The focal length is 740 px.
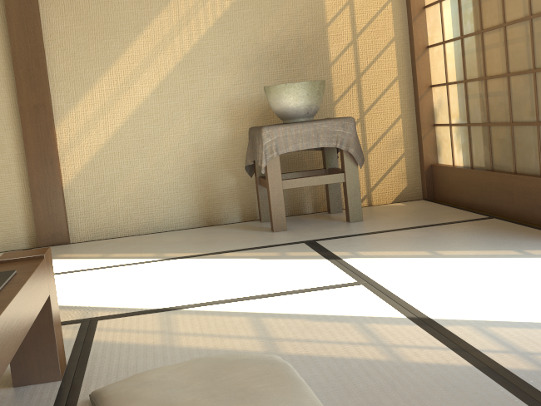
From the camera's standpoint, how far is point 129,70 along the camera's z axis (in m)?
4.55

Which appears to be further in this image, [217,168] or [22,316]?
[217,168]

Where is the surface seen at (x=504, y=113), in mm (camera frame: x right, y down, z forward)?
(1210, -464, 3895)

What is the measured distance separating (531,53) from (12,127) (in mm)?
2980

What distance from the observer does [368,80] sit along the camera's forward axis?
481cm

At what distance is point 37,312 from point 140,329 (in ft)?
2.30

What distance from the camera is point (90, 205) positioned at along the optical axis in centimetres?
459

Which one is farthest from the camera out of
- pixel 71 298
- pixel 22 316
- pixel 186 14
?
pixel 186 14

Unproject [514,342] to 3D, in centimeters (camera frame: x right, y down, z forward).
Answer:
(63, 36, 196)

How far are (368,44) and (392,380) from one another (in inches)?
132

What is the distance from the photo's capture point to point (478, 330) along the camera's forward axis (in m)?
2.08

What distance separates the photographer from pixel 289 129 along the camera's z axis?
408 cm

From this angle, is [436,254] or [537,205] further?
[537,205]

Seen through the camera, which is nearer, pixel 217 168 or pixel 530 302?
pixel 530 302

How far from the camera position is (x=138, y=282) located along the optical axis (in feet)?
10.4

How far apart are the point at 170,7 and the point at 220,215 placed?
4.43ft

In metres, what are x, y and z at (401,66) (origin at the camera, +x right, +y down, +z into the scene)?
(0.85, -0.88, 4.84)

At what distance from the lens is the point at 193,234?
4378 millimetres

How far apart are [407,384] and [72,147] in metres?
3.29

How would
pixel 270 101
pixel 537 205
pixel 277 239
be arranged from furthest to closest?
1. pixel 270 101
2. pixel 277 239
3. pixel 537 205

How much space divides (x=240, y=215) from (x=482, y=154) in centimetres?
153

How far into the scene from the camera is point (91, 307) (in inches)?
110

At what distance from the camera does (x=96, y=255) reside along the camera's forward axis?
3.96m
